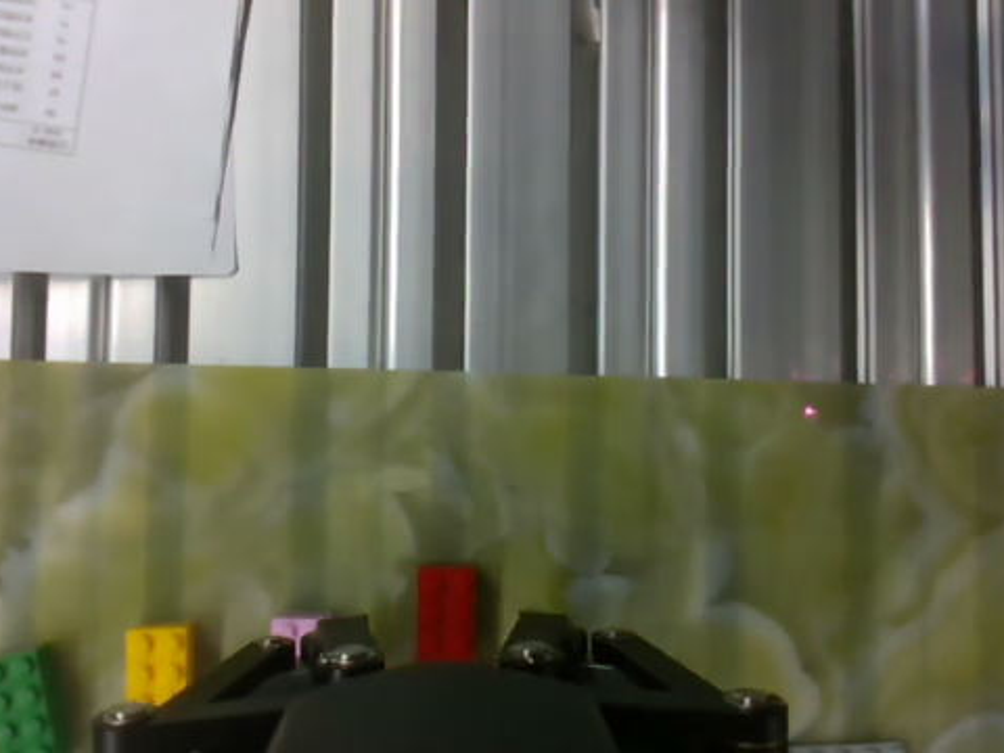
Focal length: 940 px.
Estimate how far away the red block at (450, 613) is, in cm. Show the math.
Physical size ≈ 1.6 cm
Edges: (419, 613), (475, 613)
Size in the image = 475 - 419 = 56 px
Depth = focal length * physical size / size in the image = 940 * 1.6 / 56 = 26.9 cm
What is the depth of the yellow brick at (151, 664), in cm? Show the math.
Physical size ≈ 1.7 cm
Edges: (126, 664), (191, 664)
Size in the image = 191 - 126 = 65 px
Depth = focal length * physical size / size in the image = 940 * 1.7 / 65 = 24.6 cm
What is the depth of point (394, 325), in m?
0.274
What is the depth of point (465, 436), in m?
0.271
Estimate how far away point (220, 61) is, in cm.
27.4
